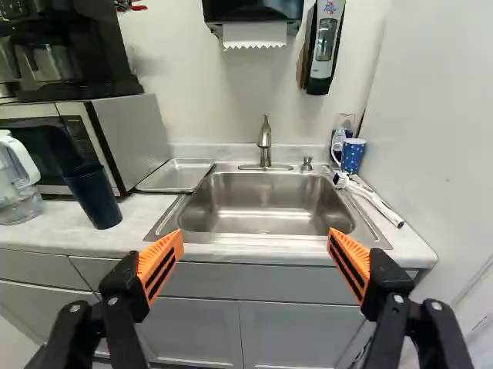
Input: If the image is turned a quarter turn clockwise, does the white brush at column 341, row 180 end up higher or lower than the faucet at column 264, row 144?
a: lower
b: higher
Output: a
Input: If the gripper were lined up over the dark tumbler at column 88, row 182 but meant to reach the faucet at column 264, row 144, which way should it shift in the image, right or left?
a: left
b: right
Output: b
Input: To keep the blue spotted cup at column 353, row 146 in the shot while discarding one half, right or left, which half goes?
a: left
b: right
Output: a
Input: If a sensor reports each object's distance from the lens in meters, which reading would be lower, the white brush at column 341, row 180 or the dark tumbler at column 88, row 182?
a: the dark tumbler
b: the white brush
Output: a
Input: To put the white brush at column 341, row 180 on the opposite side of the dark tumbler at column 88, row 182 in the camera's view, should it be moved right or left?
a: left
b: right
Output: a
Input: Viewed in portrait after a clockwise quarter-turn, does the microwave at column 115, row 132 lie toward the bottom or top?
a: top
b: bottom
Output: a
